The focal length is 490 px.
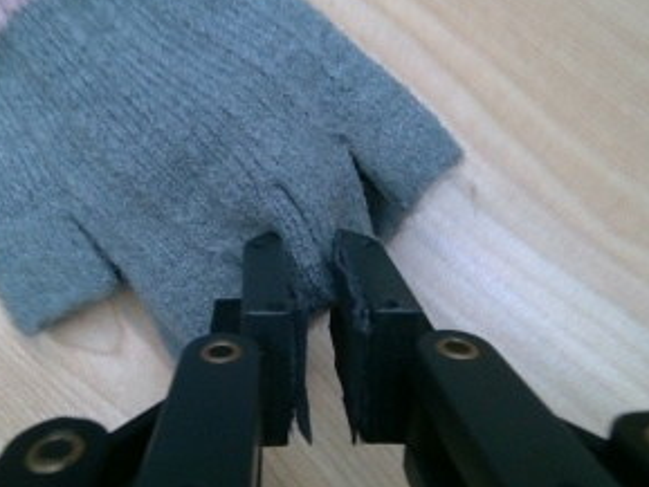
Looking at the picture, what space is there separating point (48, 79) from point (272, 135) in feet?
0.169

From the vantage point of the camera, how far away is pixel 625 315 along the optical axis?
5.65 inches

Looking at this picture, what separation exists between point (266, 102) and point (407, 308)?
5.5 cm

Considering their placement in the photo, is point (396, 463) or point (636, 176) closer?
point (396, 463)

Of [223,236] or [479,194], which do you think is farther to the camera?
[479,194]

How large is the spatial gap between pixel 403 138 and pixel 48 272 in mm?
85

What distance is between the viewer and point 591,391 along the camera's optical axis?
0.137 meters

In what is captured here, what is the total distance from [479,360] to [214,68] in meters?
0.078

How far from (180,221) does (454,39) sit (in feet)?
0.372

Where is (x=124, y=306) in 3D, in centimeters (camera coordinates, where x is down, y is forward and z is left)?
(1.7, 12.7, 5.4)

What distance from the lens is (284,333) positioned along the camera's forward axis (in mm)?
73

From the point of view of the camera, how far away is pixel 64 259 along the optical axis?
0.327ft

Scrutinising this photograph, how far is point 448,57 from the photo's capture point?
159 mm

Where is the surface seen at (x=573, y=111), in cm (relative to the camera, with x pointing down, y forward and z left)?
(-4.1, 15.9, -7.6)

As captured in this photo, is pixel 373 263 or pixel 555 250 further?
pixel 555 250

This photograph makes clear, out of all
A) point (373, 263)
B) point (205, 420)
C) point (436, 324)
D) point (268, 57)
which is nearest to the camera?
point (205, 420)

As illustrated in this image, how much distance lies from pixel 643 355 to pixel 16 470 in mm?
150

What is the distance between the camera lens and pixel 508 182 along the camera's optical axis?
150mm

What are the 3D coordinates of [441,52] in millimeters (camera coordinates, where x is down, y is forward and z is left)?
(-61, 159, -36)

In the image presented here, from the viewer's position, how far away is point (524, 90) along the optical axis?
0.159m

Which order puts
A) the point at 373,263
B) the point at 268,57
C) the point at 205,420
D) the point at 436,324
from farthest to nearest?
the point at 436,324 → the point at 268,57 → the point at 373,263 → the point at 205,420

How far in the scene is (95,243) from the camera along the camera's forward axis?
101 mm

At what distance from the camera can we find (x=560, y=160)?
0.154 m
